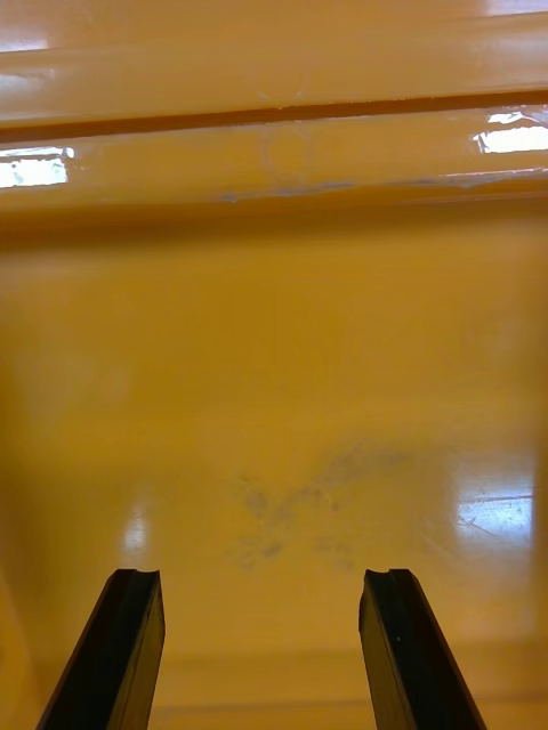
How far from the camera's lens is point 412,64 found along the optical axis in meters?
0.099

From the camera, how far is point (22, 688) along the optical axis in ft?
0.758

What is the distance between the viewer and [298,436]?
200 millimetres

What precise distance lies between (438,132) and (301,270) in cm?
8.0

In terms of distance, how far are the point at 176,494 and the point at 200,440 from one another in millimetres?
30

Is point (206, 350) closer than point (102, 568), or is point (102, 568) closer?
point (206, 350)

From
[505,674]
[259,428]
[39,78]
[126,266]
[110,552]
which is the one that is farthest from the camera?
[505,674]

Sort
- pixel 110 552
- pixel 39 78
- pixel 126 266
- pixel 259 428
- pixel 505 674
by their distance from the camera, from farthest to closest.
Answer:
pixel 505 674 > pixel 110 552 > pixel 259 428 > pixel 126 266 > pixel 39 78

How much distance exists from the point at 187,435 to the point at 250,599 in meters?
0.097

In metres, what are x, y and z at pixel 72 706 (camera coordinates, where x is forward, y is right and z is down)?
(0.070, -0.030, 0.054)

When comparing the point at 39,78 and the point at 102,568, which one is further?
the point at 102,568

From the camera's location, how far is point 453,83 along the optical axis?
0.100 meters

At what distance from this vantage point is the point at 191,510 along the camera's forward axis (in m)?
0.212

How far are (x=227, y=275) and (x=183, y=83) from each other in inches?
3.26

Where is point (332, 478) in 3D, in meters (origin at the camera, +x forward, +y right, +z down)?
(0.207, 0.031, 0.052)

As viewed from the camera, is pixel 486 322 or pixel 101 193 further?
pixel 486 322

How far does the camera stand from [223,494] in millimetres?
209

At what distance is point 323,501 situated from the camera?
211 millimetres

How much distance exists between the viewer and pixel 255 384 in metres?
0.193

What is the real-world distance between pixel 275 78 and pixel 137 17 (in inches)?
3.39

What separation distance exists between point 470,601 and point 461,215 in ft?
0.630

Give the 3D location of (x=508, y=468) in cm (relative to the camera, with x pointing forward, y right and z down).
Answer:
(20.6, 11.3, 4.8)

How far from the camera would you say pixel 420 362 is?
190 millimetres
